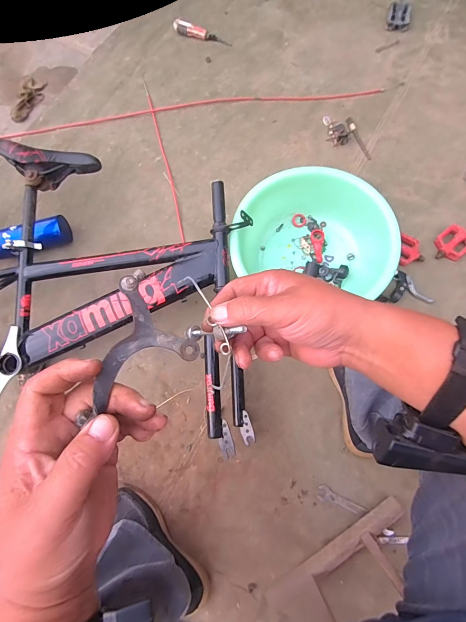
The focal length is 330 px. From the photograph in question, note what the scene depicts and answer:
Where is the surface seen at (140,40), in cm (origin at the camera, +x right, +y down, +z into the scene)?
(-28.2, -82.6, 102.4)

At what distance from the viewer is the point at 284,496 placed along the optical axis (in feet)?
2.30

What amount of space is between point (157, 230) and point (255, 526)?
28.23 inches

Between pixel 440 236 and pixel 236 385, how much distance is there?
64.9cm

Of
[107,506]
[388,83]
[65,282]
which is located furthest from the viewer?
[388,83]

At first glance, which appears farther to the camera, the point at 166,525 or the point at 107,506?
the point at 166,525

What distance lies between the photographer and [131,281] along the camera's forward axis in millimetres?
241

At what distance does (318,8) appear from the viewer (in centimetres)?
106.0

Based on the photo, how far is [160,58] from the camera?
1015 millimetres

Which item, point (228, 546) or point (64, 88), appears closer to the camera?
point (228, 546)

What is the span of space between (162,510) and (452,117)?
1.26 m

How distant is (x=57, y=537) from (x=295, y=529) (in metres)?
0.64

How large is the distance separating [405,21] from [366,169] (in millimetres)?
542

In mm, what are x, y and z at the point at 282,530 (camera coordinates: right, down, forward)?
(102, 450, 686)

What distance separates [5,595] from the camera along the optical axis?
0.19 m

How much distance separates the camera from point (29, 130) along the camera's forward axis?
944mm

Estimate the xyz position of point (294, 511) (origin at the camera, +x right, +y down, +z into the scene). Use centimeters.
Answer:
(12.7, 41.4, 69.1)

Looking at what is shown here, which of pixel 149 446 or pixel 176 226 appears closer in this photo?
pixel 149 446

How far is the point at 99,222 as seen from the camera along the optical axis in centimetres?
88.1

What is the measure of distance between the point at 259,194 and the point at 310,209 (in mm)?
141

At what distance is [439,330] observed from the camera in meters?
0.25

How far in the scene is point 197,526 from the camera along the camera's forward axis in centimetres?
69.3

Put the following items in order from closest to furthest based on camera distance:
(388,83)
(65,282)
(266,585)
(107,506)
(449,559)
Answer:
1. (107,506)
2. (449,559)
3. (266,585)
4. (65,282)
5. (388,83)
